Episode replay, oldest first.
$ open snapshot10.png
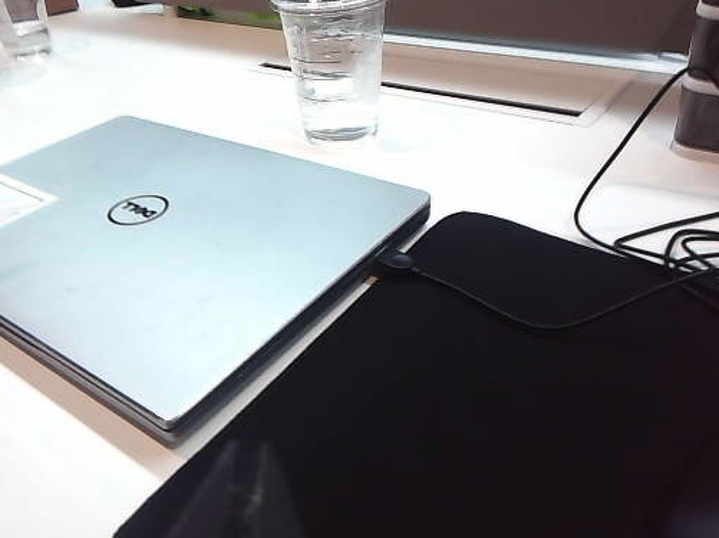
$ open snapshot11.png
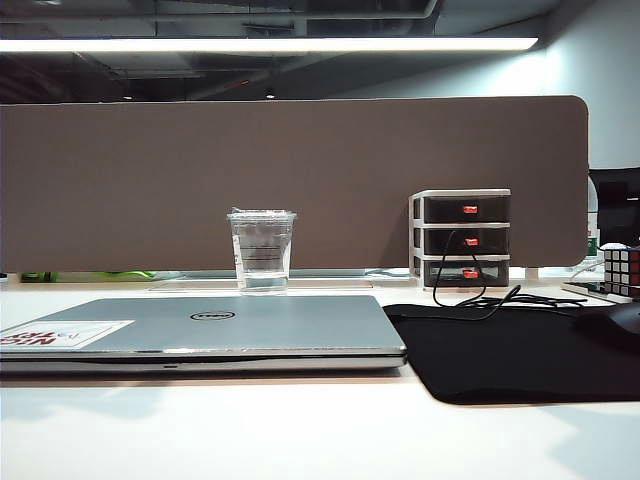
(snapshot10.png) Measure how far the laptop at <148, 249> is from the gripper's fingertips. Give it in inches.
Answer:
12.3
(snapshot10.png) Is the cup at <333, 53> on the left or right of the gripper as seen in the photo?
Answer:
right
